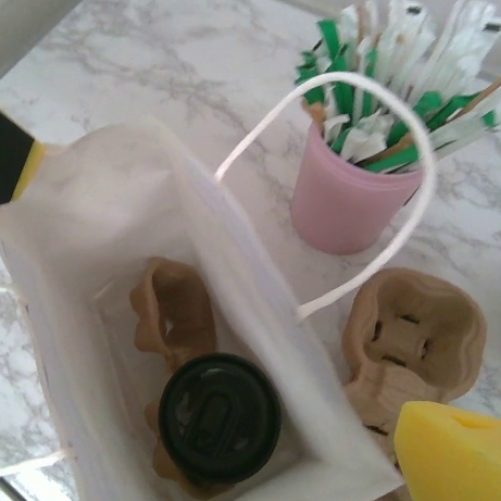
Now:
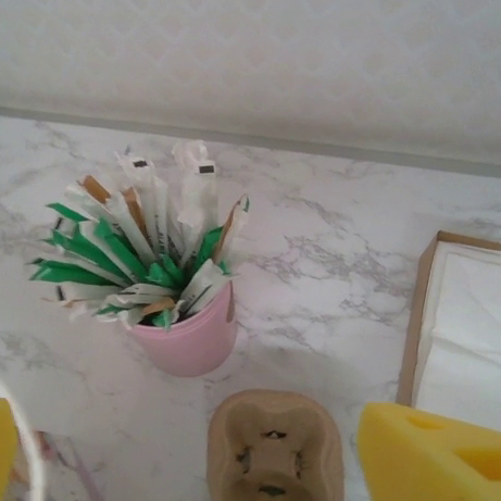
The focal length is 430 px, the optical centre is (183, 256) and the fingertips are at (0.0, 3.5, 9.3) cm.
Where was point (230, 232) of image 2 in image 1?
[497, 93]
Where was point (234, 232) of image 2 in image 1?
out of view
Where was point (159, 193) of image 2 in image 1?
[418, 47]
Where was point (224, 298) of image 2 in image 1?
[419, 178]
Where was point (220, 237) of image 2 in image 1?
[471, 102]
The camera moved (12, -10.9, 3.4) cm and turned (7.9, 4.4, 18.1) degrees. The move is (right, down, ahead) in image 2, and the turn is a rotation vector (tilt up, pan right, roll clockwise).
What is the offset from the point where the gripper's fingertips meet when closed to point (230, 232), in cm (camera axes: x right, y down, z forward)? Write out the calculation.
Same point in image 1: (497, 93)
Lens distortion: small
With the camera's turn undone = (497, 93) rotated by (-7.9, -4.4, -18.1) degrees = (385, 88)
Disparity in x = 385 - 230 = 155 px
Pixels from centre = 385 - 183 = 202 px
Depth = (focal length * move right - pixels from centre * move ahead) / disparity = (430 * 12 - 202 * 3.4) / 155 = (5160 - 686.8) / 155 = 4473.2 / 155 = 28.9 cm
Right of the camera = (x - centre x) * depth / focal length = (230 - 183) * 28.9 / 430 = 3.2 cm
Down from the camera = (y - centre y) * depth / focal length = (232 - 256) * 28.9 / 430 = -1.6 cm
Offset = (right, down, depth) - fingertips = (3.2, -1.6, 28.9) - (0.0, 3.5, 9.3) = (3.2, -5.1, 19.6) cm
Between the fingers? no
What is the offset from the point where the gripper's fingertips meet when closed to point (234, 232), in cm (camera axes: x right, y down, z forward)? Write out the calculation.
Same point in image 1: out of view, so can't triangulate
Depth by eye ~ 28.3 cm
Right of the camera = (x - centre x) * depth / focal length = (234 - 183) * 28.3 / 430 = 3.4 cm
Down from the camera = (y - centre y) * depth / focal length = (232 - 256) * 28.3 / 430 = -1.6 cm
Offset = (right, down, depth) - fingertips = (3.4, -1.6, 28.3) - (0.0, 3.5, 9.3) = (3.4, -5.1, 19.0) cm
Between the fingers? no
